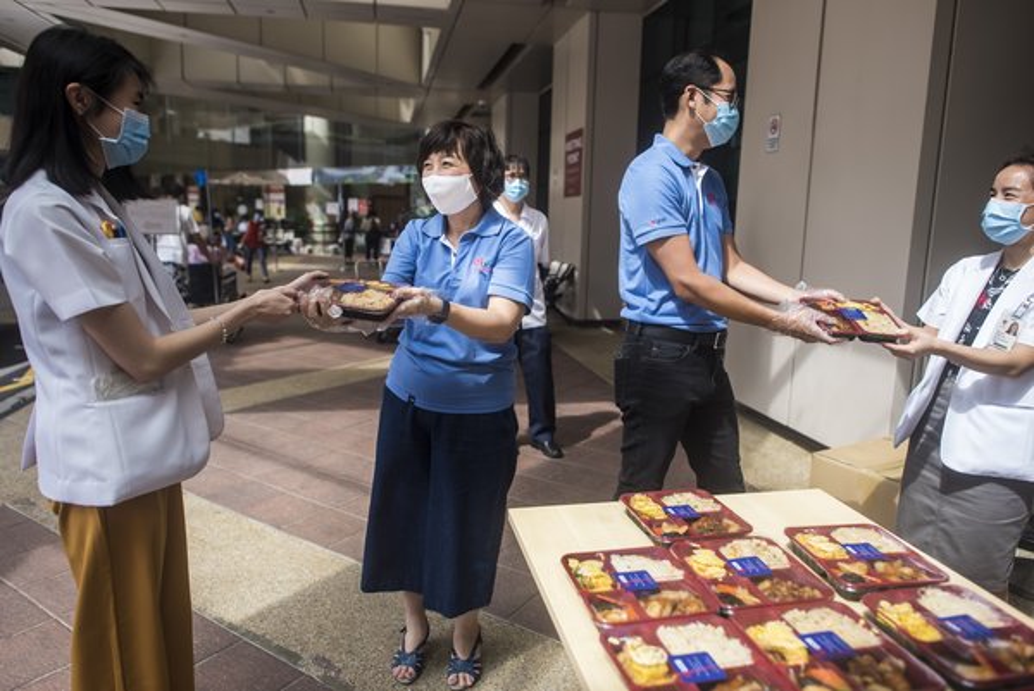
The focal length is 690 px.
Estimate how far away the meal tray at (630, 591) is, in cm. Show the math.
Edges: (562, 559), (716, 608)
Physical size ≈ 30.7 cm
Apparent size = √((716 − 562)² + (608 − 559)²) = 162 px
Depth = focal length × physical size ÷ apparent size = 690 × 30.7 ÷ 162 = 130.8 cm
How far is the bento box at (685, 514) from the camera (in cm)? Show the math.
Edges: (619, 500), (751, 530)
Physical size ≈ 31.3 cm
Apparent size = √((751 − 619)² + (530 − 500)²) = 135 px
Depth = focal length × physical size ÷ apparent size = 690 × 31.3 ÷ 135 = 160.0 cm
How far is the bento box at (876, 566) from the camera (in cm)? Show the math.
Edges: (785, 531), (948, 579)
Physical size ≈ 35.1 cm
Apparent size = √((948 − 785)² + (579 − 531)²) = 170 px
Depth = focal length × physical size ÷ apparent size = 690 × 35.1 ÷ 170 = 142.5 cm
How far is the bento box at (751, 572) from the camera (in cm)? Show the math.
Edges: (670, 548), (833, 595)
Physical size ≈ 33.5 cm
Apparent size = √((833 − 670)² + (595 − 548)²) = 170 px
Depth = focal length × physical size ÷ apparent size = 690 × 33.5 ÷ 170 = 136.0 cm
